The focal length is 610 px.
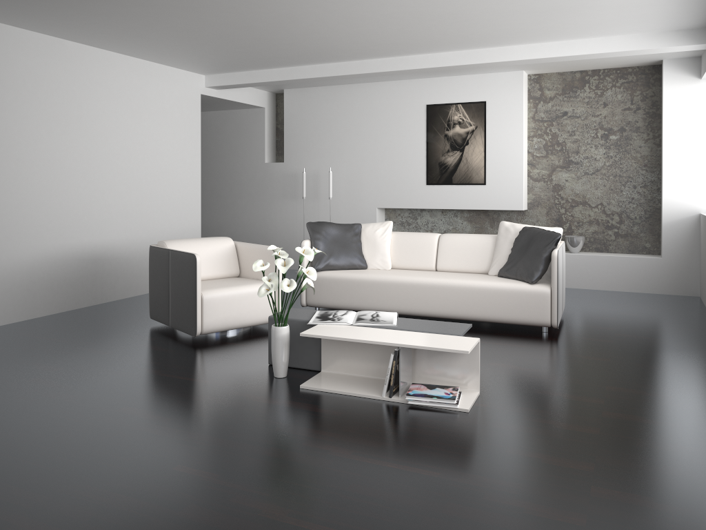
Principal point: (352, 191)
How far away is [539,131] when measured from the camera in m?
7.28

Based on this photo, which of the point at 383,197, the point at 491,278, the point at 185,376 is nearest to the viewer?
the point at 185,376

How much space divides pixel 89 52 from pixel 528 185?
16.6 feet

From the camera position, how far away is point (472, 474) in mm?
2434

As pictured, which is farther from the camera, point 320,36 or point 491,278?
point 320,36

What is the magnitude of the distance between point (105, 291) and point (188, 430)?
140 inches

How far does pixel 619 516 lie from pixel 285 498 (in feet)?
3.90

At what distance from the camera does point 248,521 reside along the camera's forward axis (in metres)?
2.09

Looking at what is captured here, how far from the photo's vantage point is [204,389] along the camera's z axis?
11.3ft

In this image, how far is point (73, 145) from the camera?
5663 millimetres

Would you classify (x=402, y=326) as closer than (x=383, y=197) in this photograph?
Yes

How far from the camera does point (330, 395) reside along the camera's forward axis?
3.35 metres

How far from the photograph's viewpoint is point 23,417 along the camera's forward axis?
120 inches

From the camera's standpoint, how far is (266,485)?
2.34 m

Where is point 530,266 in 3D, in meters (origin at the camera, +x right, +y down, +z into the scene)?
(1.43, 0.60, 4.88)

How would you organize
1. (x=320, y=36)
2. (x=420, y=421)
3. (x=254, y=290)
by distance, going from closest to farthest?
(x=420, y=421), (x=254, y=290), (x=320, y=36)

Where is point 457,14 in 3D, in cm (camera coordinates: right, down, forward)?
(82, -139, 477)

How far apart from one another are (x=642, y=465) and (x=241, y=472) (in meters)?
1.65

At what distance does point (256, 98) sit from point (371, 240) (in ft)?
11.3

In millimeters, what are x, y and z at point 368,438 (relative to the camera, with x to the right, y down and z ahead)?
(71, 1127, 2779)

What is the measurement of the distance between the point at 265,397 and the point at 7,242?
3.06 meters

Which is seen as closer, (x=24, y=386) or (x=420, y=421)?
(x=420, y=421)

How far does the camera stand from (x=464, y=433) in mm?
2843
